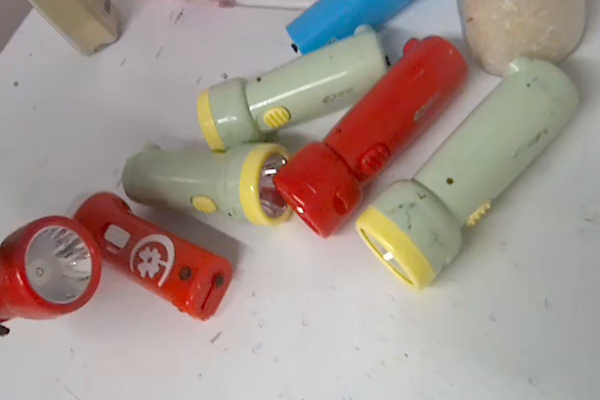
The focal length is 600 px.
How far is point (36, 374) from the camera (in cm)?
40.4
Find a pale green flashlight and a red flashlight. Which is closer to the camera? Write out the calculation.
Pale green flashlight: at (331, 77), depth ≈ 36.0 cm
Red flashlight: at (324, 178), depth ≈ 31.7 cm
Depths: 31.7 < 36.0
Closer: red flashlight
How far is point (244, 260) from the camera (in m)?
0.368
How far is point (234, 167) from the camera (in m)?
0.345
